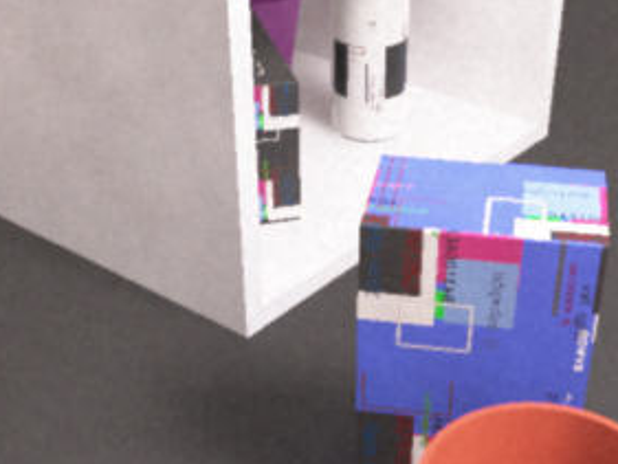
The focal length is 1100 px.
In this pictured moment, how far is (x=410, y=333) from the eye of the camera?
0.424 metres

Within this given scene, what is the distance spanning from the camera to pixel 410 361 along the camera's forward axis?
430mm

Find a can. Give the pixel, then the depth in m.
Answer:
(370, 36), 0.743 m

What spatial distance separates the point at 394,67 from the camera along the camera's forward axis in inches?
29.93

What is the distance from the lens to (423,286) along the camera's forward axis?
0.412 m

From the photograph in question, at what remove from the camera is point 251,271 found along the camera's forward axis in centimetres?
59.2

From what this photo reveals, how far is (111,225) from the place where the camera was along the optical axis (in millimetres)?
650

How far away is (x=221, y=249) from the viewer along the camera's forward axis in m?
0.591

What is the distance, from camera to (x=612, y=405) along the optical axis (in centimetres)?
55.1
